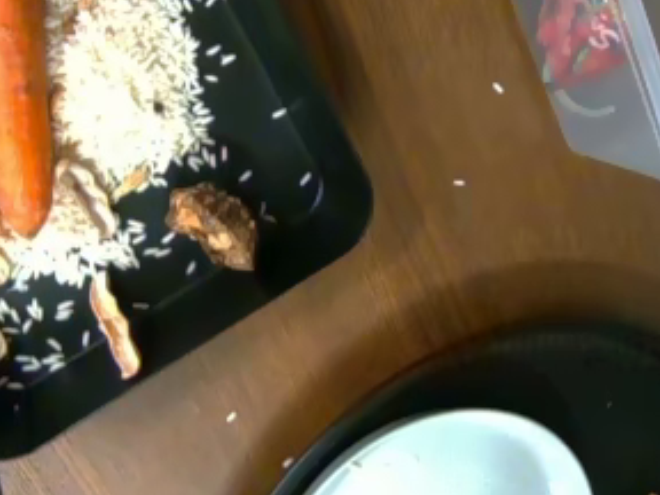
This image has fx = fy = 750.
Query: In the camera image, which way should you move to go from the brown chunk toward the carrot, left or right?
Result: left
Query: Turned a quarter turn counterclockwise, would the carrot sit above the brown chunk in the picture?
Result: no
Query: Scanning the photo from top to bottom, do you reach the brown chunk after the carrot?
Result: yes
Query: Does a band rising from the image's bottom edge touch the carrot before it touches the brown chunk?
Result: no
